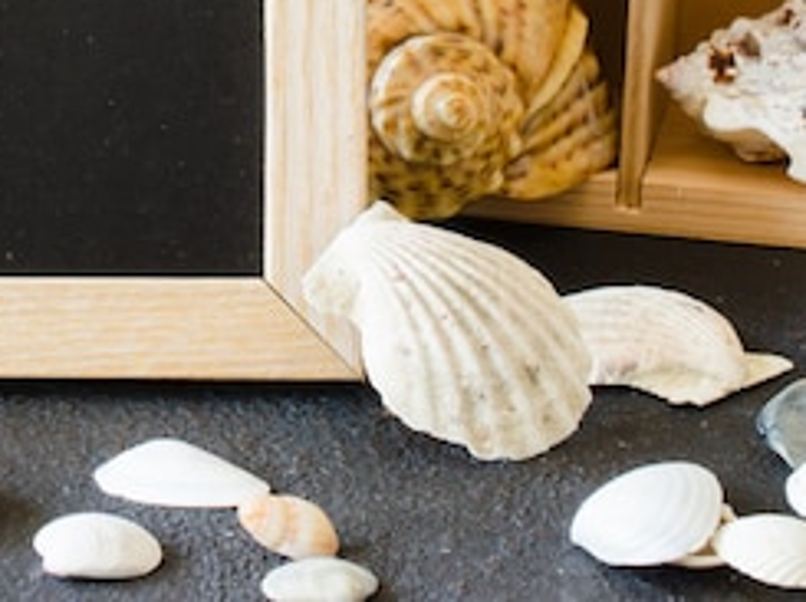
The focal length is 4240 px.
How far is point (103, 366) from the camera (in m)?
0.85
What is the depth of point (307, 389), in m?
0.86
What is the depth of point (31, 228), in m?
0.86
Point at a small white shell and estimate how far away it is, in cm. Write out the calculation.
Location: (455, 333)
Endpoints: (337, 238), (574, 429)
Size in the image = √((574 - 337)² + (429 - 238)²) = 304 px
Actual size ≈ 5.9 cm
Distance = focal length × actual size / size in the image = 4240 × 5.9 / 304 = 82.3 cm
